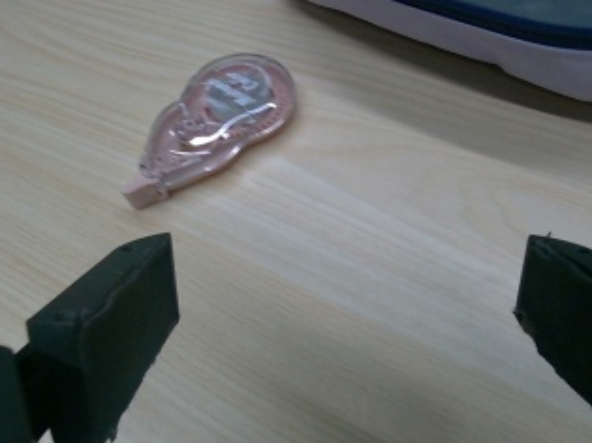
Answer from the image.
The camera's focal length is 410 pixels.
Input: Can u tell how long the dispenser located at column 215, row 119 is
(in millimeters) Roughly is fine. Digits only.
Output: 82
